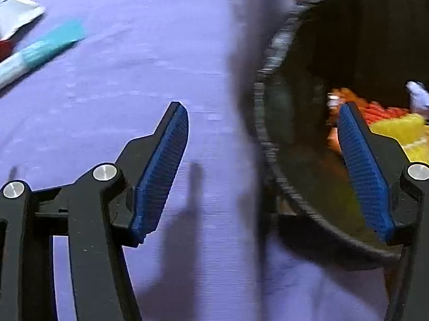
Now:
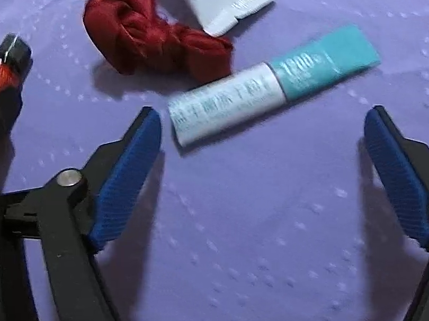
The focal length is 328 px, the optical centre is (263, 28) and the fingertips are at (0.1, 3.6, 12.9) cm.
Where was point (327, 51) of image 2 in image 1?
[54, 36]
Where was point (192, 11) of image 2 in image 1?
out of view
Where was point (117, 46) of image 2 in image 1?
out of view
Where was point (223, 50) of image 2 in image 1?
[6, 47]
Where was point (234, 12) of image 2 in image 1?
[18, 25]
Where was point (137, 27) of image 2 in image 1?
out of view
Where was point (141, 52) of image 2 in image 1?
out of view
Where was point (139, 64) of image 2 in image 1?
out of view
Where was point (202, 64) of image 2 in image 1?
out of view
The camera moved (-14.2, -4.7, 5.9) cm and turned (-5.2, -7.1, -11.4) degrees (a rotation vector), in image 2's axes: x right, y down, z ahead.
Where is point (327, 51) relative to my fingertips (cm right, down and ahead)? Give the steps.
Match in image 1: (54, 36)
Lens distortion: too large to triangulate
Depth ≈ 14.0 cm
Right of the camera = (x - centre x) * depth / focal length = (327 - 263) * 14.0 / 328 = 2.7 cm
Down from the camera = (y - centre y) * depth / focal length = (51 - 28) * 14.0 / 328 = 1.0 cm
Offset = (right, down, depth) - fingertips = (2.7, 1.0, 14.0) - (0.1, 3.6, 12.9) = (2.6, -2.6, 1.1) cm
Between the fingers? no
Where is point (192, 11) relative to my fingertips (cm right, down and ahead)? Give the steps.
Match in image 1: out of view, so can't triangulate
Depth ≈ 15.4 cm
Right of the camera = (x - centre x) * depth / focal length = (192 - 263) * 15.4 / 328 = -3.3 cm
Down from the camera = (y - centre y) * depth / focal length = (11 - 28) * 15.4 / 328 = -0.8 cm
Offset = (right, down, depth) - fingertips = (-3.3, -0.8, 15.4) - (0.1, 3.6, 12.9) = (-3.4, -4.4, 2.5) cm
Between the fingers? no
